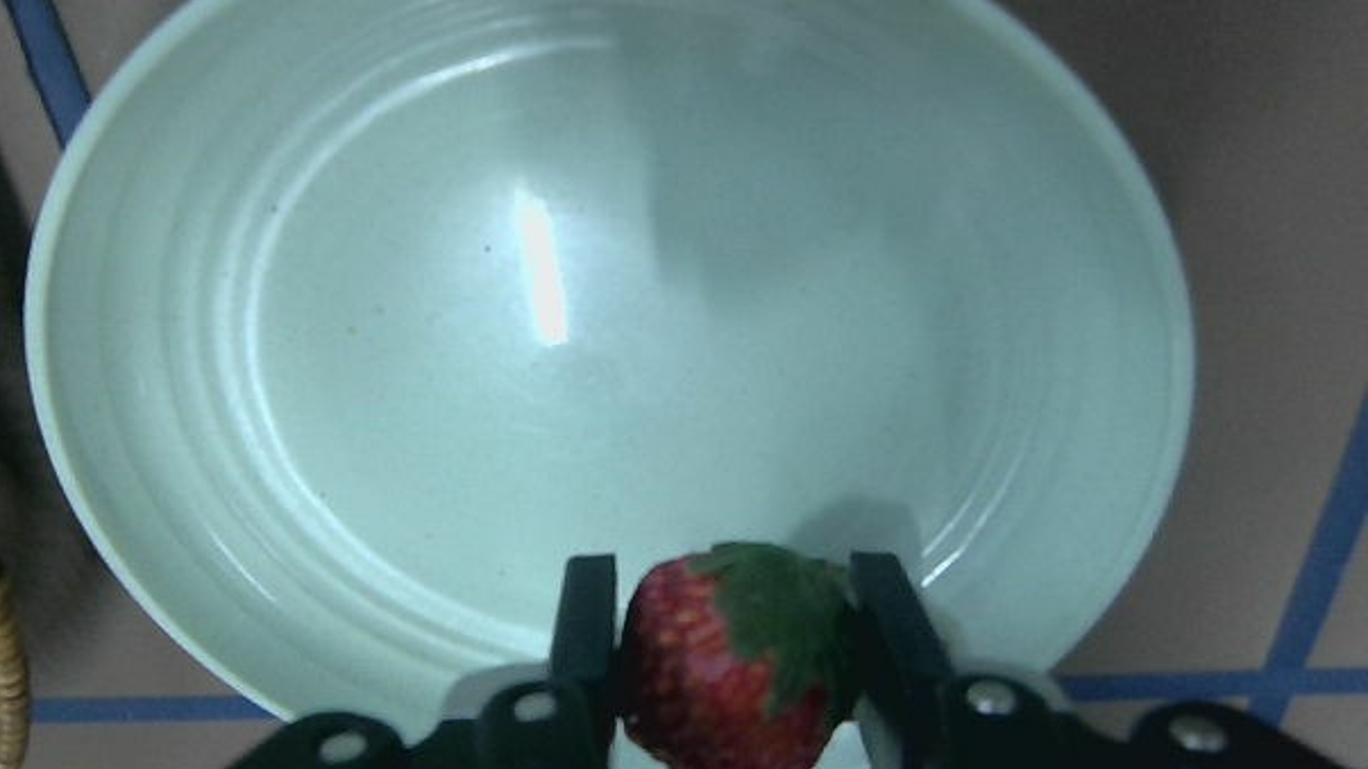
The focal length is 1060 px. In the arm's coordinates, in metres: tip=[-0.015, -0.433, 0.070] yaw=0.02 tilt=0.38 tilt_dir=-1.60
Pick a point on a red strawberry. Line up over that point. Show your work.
Red strawberry: pixel (736, 663)
Going straight down, the gripper lands at: (736, 616)
Error right in the image ~ -0.001 m
Error up in the image ~ 0.011 m (measured in the arm's xy plane; from this camera angle, the point appears below the landing spot)
Image right, in the arm's axes = (cos(yaw), sin(yaw)) = (cos(0.02), sin(0.02)) = (1.000, 0.020)
Image up, in the arm's axes = (-sin(yaw), cos(yaw)) = (-0.020, 1.000)
Move = error right * image right + error up * image up = -0.001 * (1.000, 0.020) + 0.011 * (-0.020, 1.000) = (-0.001, 0.011) m
Goal = tip + move = (-0.015, -0.433) + (-0.001, 0.011) = (-0.016, -0.422) m
Length of the move = sqrt((-0.001)**2 + 0.011**2) = 0.011 m
Already lined up (within 0.02 m)? 0.011 < 0.02, so yes
